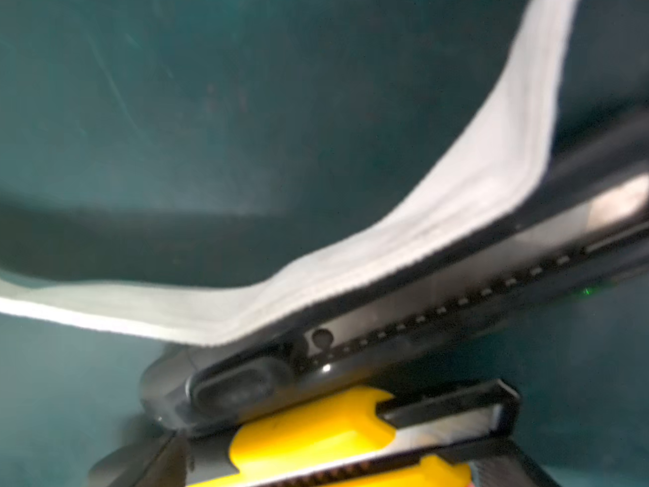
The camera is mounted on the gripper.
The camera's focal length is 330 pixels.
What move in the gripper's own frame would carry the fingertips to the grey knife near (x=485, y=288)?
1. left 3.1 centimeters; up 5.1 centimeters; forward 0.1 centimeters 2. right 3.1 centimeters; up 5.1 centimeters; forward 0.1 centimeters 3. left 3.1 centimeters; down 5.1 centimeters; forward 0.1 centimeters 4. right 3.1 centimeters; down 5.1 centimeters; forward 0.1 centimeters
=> 2.
